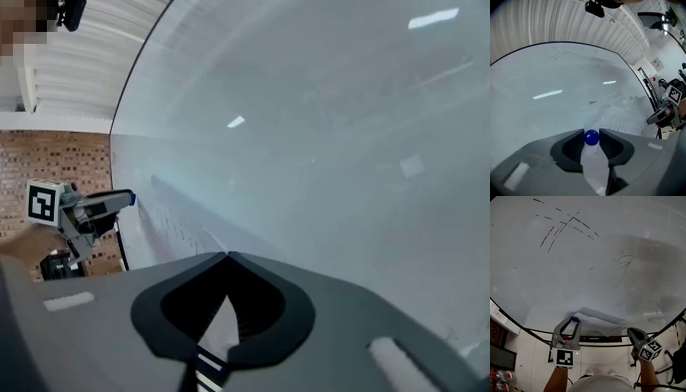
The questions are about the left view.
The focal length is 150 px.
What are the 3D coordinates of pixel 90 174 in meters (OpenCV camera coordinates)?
(-1.875, -0.212, 1.280)

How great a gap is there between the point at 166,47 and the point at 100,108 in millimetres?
2189

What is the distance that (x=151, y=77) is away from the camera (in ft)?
0.74

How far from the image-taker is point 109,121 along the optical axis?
56.92 inches

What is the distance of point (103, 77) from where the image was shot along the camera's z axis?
915 mm

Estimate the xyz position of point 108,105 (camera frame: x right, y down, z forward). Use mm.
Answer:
(-1754, -1153, 1274)

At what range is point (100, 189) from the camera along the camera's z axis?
1387 millimetres

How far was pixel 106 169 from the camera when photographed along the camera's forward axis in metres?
1.45

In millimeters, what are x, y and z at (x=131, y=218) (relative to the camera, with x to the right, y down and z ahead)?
(-334, 73, 375)

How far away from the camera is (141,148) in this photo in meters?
0.27

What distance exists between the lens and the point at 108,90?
1.09m

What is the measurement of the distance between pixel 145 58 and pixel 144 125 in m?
0.22

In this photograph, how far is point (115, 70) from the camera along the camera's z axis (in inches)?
36.40

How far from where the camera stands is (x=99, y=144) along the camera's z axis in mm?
1360

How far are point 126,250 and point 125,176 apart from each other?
0.39 m
